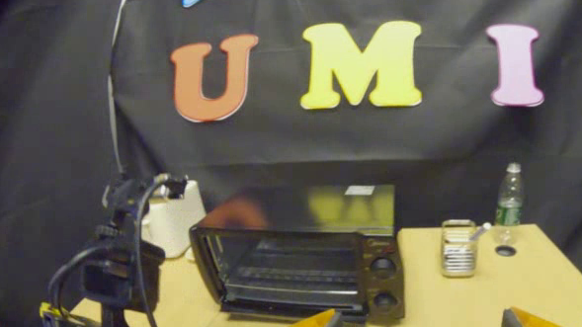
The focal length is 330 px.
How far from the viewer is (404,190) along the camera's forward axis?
887mm

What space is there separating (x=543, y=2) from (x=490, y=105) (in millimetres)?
477

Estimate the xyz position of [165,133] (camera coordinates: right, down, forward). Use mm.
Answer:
(-446, -119, 1015)

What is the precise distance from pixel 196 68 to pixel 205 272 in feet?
2.441

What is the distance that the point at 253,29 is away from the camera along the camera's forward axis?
947 mm

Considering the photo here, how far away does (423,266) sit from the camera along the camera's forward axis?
0.606 meters

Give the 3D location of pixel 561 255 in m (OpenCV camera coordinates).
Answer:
(0.592, 0.237, 0.487)

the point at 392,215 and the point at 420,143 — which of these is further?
the point at 420,143

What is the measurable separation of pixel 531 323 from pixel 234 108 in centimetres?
98.7

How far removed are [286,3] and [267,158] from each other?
0.565 meters

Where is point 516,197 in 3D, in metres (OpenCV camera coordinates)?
(0.523, 0.085, 0.602)

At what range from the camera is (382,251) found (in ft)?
1.370

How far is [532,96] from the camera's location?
716mm

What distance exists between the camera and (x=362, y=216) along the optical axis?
47.3 centimetres

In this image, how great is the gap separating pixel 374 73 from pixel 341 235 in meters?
0.621

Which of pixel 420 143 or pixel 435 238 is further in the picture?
pixel 420 143

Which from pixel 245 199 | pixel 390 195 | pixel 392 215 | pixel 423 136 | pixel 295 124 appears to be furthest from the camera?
pixel 295 124

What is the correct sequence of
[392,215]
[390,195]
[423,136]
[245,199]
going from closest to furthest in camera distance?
[392,215], [390,195], [245,199], [423,136]

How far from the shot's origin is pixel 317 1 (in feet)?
2.895

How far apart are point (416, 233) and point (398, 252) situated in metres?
0.414

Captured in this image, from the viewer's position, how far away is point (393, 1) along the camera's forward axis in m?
0.818

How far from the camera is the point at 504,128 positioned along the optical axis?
0.762 metres
